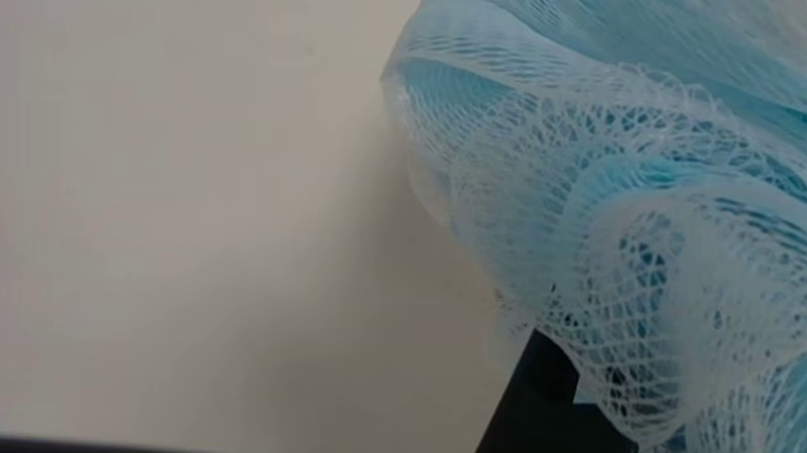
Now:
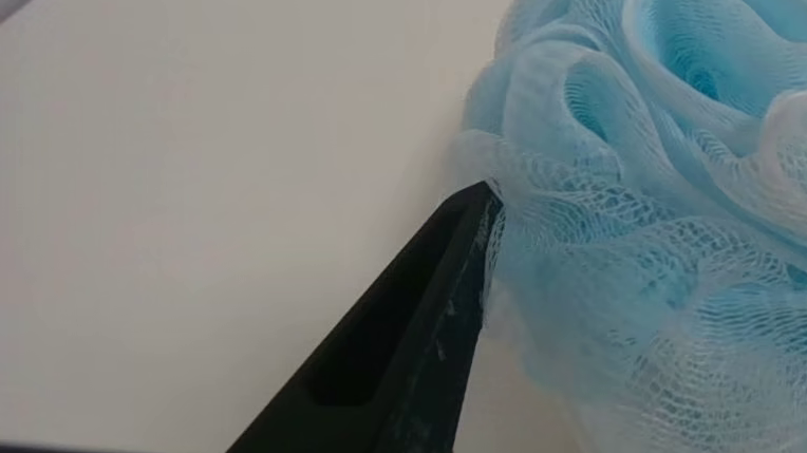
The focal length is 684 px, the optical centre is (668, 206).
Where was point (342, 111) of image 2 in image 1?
[276, 85]
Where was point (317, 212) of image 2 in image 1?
[249, 202]
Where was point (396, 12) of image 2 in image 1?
out of view
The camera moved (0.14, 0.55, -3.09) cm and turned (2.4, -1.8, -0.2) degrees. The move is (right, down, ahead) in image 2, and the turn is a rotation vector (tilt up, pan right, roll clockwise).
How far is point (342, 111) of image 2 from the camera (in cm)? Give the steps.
In image 1: (276, 85)
Lens distortion: small
Without the rotation = (276, 85) rotated by (-2.4, 1.8, 0.2) degrees = (307, 115)
Parallax in x = 307 − 342 = -35 px
Pixels from centre = 307 − 668 = -361 px
Depth = (focal length × move right − pixels from centre × move ahead) ÷ parallax = (684 × 0.14 − (-361) × (-3.09)) ÷ (-35) = (95.76 − 1115.49) ÷ (-35) = -1019.73 ÷ (-35) = 29.1 cm
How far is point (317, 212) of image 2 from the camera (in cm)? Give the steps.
In image 1: (249, 202)
Lens distortion: small
Without the rotation = (249, 202) rotated by (-2.4, 1.8, 0.2) degrees = (278, 229)
Parallax in x = 278 − 317 = -39 px
Pixels from centre = 278 − 668 = -390 px
Depth = (focal length × move right − pixels from centre × move ahead) ÷ parallax = (684 × 0.14 − (-390) × (-3.09)) ÷ (-39) = (95.76 − 1205.1) ÷ (-39) = -1109.34 ÷ (-39) = 28.4 cm
